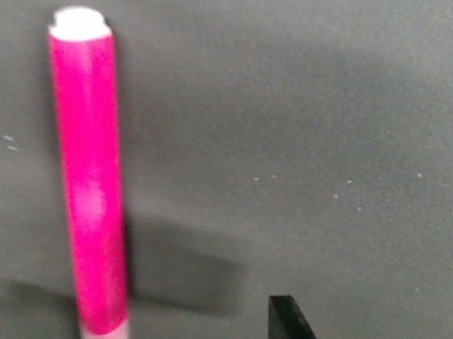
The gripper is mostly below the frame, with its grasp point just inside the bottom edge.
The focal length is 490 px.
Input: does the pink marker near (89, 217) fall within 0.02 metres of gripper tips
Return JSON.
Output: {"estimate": false}
